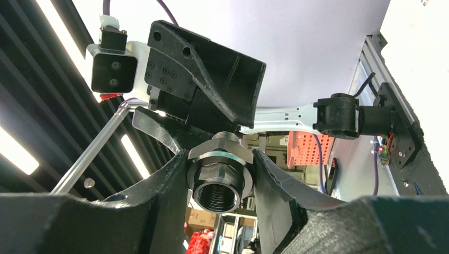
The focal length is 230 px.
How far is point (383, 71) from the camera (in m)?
0.533
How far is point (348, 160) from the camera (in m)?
0.742
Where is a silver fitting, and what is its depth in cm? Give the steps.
Pixel: (220, 159)
Edge pixels: (188, 171), (249, 173)
Span in pixels = √((249 - 188)² + (173 - 171)²) = 61 px
Physical span ≈ 3.3 cm
Distance from the camera = focal length × physical span / span in pixels = 230 × 3.3 / 61 = 12.4 cm
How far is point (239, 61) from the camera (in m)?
0.191
